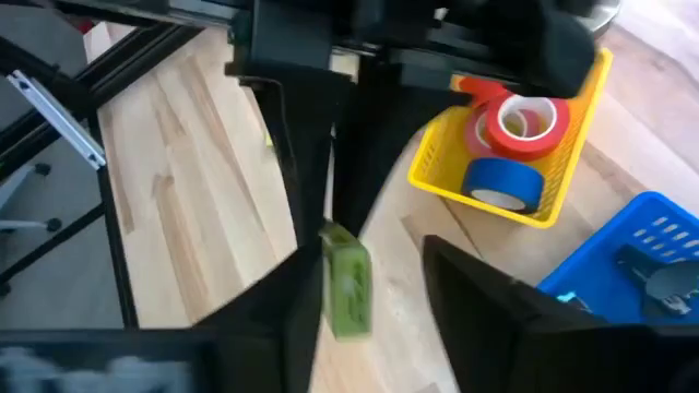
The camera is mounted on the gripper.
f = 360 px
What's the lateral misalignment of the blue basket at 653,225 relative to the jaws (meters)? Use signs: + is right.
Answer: +0.204
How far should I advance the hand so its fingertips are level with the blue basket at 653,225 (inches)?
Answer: 5.1
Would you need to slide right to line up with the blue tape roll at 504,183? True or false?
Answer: true
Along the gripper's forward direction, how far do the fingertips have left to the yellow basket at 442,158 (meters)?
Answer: 0.226
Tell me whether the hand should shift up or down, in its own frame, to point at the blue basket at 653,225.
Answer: down
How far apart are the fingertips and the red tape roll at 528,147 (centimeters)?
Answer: 21.8
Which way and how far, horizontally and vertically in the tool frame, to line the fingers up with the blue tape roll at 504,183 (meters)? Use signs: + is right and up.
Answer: +0.105, -0.028
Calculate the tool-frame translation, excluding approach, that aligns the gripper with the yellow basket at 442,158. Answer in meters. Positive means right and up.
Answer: +0.077, -0.027
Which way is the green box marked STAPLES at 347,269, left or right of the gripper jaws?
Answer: left
